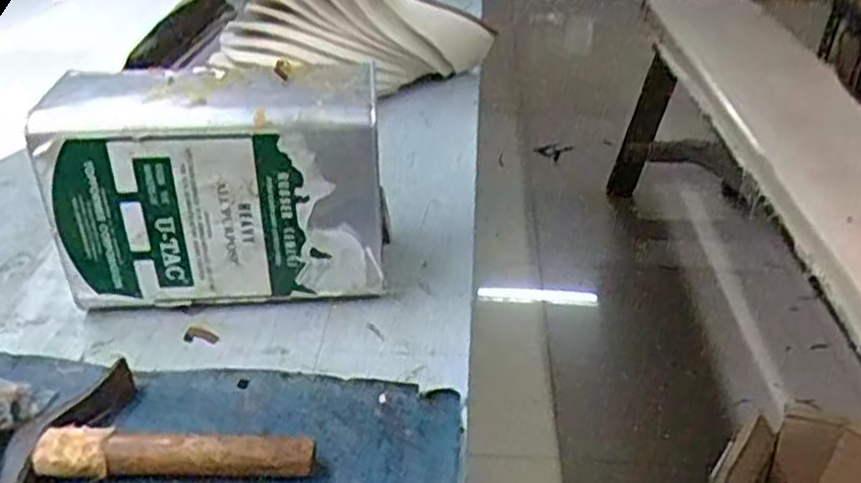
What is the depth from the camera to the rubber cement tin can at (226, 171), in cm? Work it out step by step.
Edge pixels: (38, 187), (380, 187)
Physical span across the view ≈ 25.2 cm
Span in pixels = 380 - 38 = 342 px
Focal length ≈ 780 px
Depth = focal length · physical span / span in pixels = 780 · 25.2 / 342 = 57.5 cm
